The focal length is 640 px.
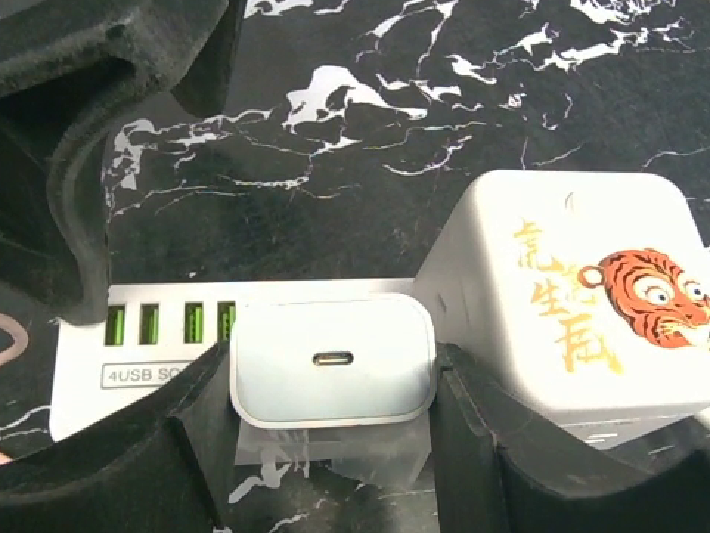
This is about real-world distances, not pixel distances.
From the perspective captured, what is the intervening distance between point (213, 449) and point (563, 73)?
0.776ft

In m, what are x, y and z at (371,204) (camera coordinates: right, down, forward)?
(0.006, -0.023, 0.243)

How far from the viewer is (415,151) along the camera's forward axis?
0.837 feet

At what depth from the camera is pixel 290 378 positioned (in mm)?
130

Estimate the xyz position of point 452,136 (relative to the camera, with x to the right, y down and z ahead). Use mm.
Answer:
(40, -53, 260)

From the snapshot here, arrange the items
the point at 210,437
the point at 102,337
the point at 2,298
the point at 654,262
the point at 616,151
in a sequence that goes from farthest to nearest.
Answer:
the point at 616,151 > the point at 2,298 > the point at 102,337 > the point at 654,262 > the point at 210,437

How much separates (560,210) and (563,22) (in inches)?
7.61

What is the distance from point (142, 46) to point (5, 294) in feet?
0.546

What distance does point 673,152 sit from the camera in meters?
0.270

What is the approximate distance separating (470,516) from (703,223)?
0.712ft

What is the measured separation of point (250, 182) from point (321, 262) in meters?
0.042

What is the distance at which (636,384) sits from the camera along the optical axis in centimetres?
12.4

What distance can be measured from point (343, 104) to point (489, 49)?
7.4 centimetres

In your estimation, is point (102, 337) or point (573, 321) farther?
point (102, 337)

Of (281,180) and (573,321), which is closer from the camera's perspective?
(573,321)

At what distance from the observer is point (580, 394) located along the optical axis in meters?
0.121

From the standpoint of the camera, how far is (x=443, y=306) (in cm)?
15.5

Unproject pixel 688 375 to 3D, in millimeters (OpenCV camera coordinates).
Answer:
(67, 22, 125)

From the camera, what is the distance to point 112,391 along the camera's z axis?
0.569 ft

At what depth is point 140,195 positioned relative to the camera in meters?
0.233

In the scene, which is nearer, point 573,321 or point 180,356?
point 573,321

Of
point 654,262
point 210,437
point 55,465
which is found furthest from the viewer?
point 654,262

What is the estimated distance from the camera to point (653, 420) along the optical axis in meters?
0.136
